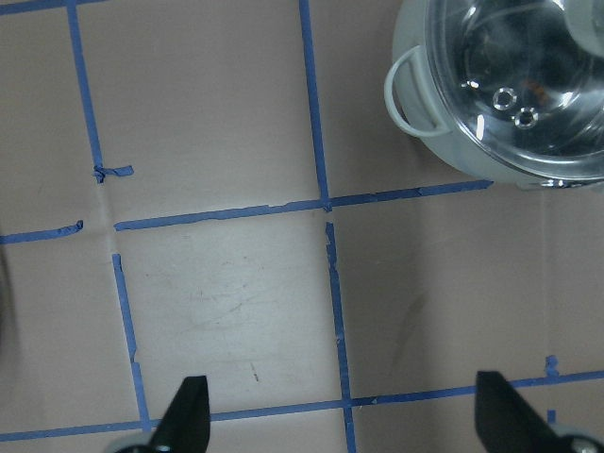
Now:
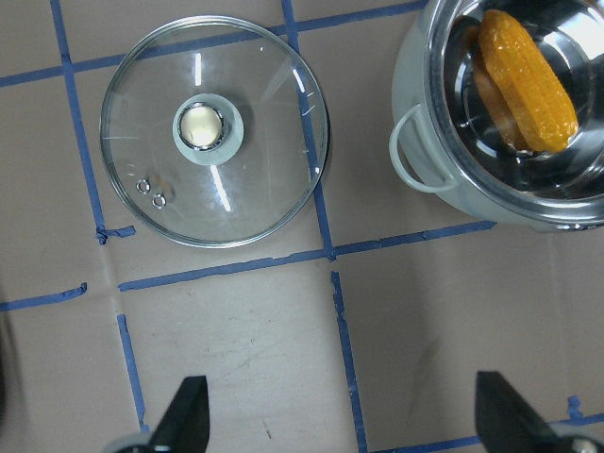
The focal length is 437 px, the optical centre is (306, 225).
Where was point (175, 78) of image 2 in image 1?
[179, 17]
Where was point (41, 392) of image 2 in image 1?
[34, 325]
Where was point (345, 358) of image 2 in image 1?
[335, 307]
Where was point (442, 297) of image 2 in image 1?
[432, 253]
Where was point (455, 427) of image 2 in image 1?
[436, 378]
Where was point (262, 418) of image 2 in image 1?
[251, 361]
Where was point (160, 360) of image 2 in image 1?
[154, 300]
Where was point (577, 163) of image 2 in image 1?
[575, 124]
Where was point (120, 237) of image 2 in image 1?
[118, 176]
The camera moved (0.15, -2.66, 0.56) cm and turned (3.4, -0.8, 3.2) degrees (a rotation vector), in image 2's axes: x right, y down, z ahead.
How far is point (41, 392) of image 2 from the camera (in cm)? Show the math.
In image 1: (34, 325)
Lens distortion: small
Corrected for the turn = (34, 325) rotated by (-3.4, 0.8, -3.2) degrees = (45, 367)
Parallax in y = 367 - 392 = -25 px
Pixels from centre = 367 - 225 = 142 px
Depth = (focal length * move down - pixels from centre * move ahead) / parallax = (437 * (-2.66) - 142 * 0.56) / (-25) = (-1162.42 - 79.52) / (-25) = -1241.94 / (-25) = 49.7 cm
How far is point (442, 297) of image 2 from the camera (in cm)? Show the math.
In image 1: (432, 253)
Lens distortion: small
Corrected for the turn = (432, 253) rotated by (-3.4, 0.8, -3.2) degrees = (441, 272)
Parallax in y = 272 - 297 = -25 px
Pixels from centre = 272 - 225 = 47 px
Depth = (focal length * move down - pixels from centre * move ahead) / parallax = (437 * (-2.66) - 47 * 0.56) / (-25) = (-1162.42 - 26.32) / (-25) = -1188.74 / (-25) = 47.5 cm
